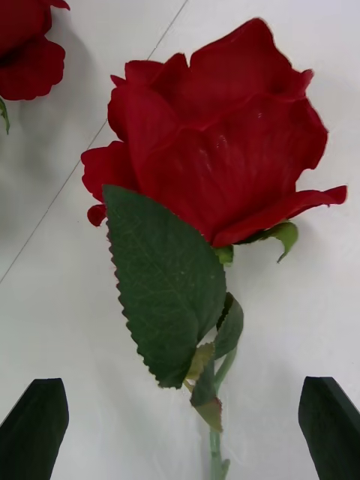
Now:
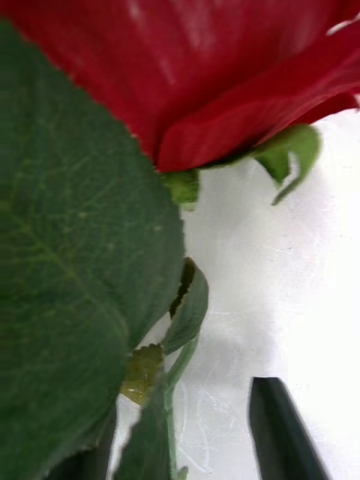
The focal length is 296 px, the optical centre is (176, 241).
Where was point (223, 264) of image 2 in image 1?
[253, 297]
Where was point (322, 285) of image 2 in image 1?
[326, 314]
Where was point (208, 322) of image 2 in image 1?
[244, 339]
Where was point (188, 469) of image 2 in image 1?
[230, 460]
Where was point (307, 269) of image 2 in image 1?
[314, 302]
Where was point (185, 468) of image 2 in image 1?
[228, 459]
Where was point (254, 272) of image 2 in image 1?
[275, 303]
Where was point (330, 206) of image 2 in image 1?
[327, 258]
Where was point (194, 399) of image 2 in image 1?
[234, 399]
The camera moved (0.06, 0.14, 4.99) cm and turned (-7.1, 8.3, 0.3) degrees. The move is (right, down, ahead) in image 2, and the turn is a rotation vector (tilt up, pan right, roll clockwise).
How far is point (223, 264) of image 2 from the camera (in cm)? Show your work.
Same point in image 1: (253, 297)
Lens distortion: small
Without the rotation = (253, 297) rotated by (7.1, -8.3, -0.3) degrees = (208, 258)
Shift in x = 208 - 223 = -15 px
Pixels from centre = 208 - 176 = 32 px
Depth = (focal length * move right - pixels from centre * move ahead) / shift = (296 * 0.06 - 32 * 4.99) / (-15) = (17.76 - 159.68) / (-15) = -141.92 / (-15) = 9.5 cm
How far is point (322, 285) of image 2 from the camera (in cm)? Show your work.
Same point in image 1: (326, 314)
Lens distortion: small
Without the rotation = (326, 314) rotated by (7.1, -8.3, -0.3) degrees = (273, 272)
Shift in x = 273 - 322 = -49 px
Pixels from centre = 273 - 176 = 97 px
Depth = (focal length * move right - pixels from centre * move ahead) / shift = (296 * 0.06 - 97 * 4.99) / (-49) = (17.76 - 484.03) / (-49) = -466.27 / (-49) = 9.5 cm
